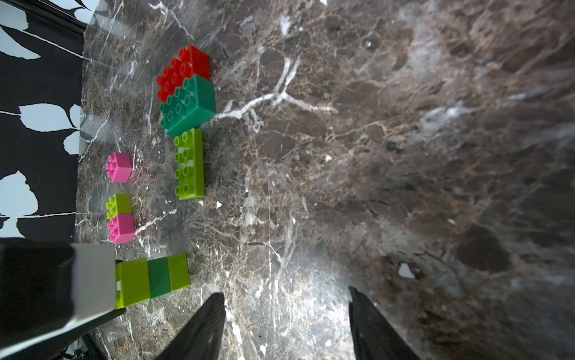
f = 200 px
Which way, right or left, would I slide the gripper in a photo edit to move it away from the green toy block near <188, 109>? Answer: right
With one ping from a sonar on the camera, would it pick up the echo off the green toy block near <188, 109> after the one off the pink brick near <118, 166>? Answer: no
